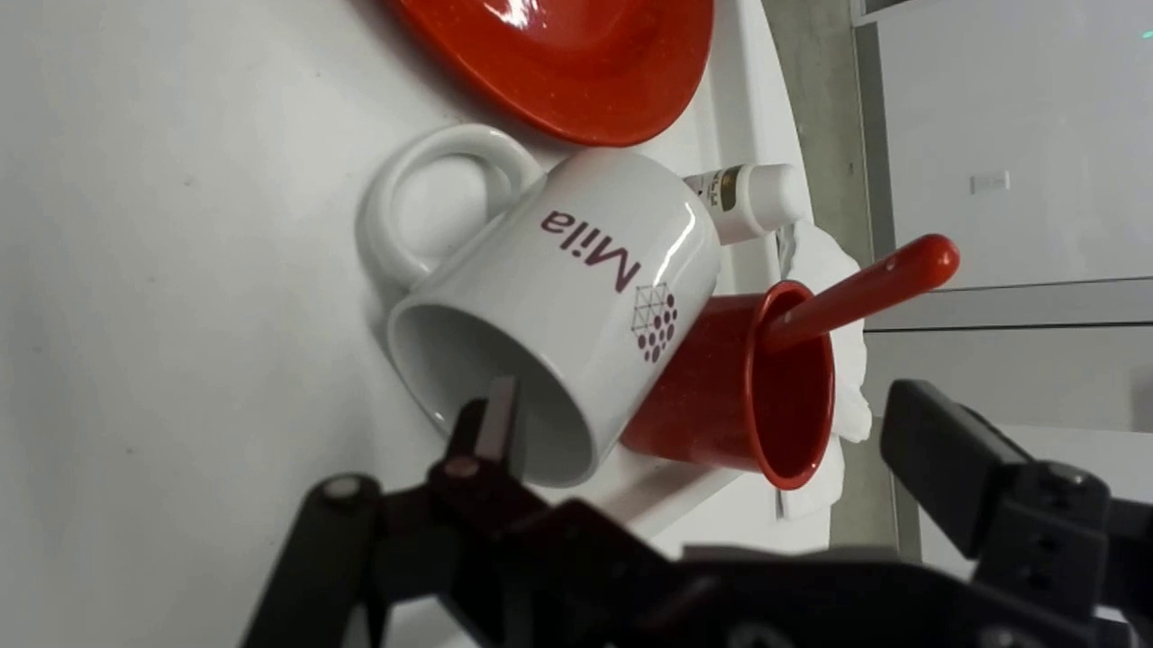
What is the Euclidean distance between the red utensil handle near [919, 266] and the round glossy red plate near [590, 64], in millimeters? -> It comes to 179 millimeters.
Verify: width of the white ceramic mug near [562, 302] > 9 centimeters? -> yes
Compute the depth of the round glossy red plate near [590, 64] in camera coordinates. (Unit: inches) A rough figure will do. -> It's about 12 inches away.
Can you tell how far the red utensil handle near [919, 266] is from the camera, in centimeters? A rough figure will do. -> Estimated at 20 centimeters.
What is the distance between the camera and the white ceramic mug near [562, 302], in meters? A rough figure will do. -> It's roughly 0.18 meters from the lens.
